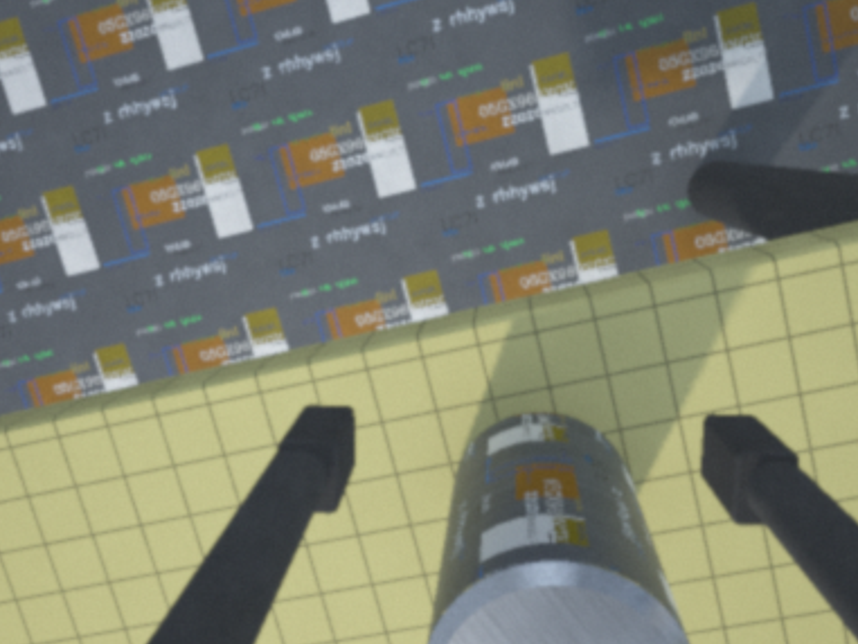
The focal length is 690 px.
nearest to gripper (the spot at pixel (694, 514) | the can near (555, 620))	the can near (555, 620)
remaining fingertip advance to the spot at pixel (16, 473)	0.170 m
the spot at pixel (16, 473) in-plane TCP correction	left 0.216 m, then down 0.091 m
